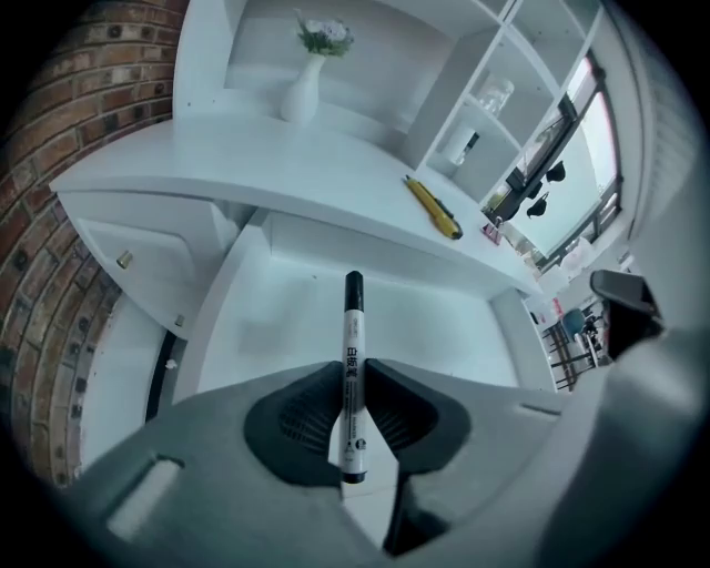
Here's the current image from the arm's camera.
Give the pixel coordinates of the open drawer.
277,323
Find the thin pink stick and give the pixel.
not visible
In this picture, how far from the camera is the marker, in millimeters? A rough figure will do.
approx. 116 mm
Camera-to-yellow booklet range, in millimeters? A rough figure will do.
not in this picture
